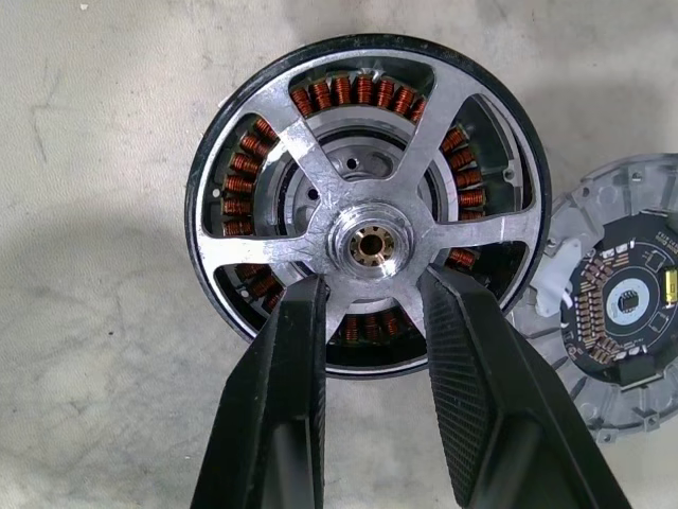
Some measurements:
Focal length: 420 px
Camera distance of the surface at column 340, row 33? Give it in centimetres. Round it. Estimated at 14 cm.
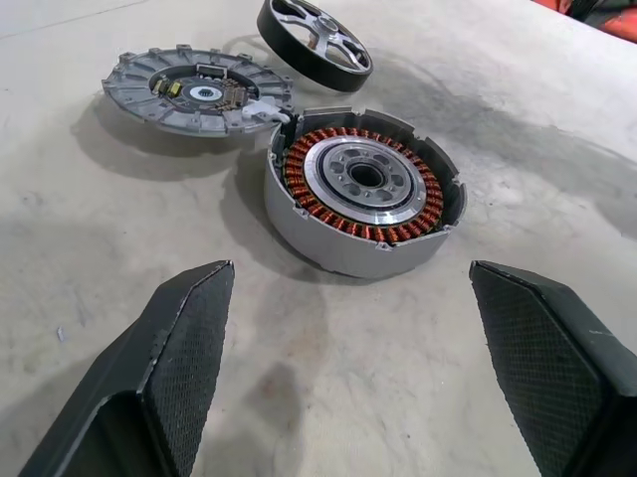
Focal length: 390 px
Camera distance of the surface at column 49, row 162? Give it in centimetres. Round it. Estimated at 14 cm.
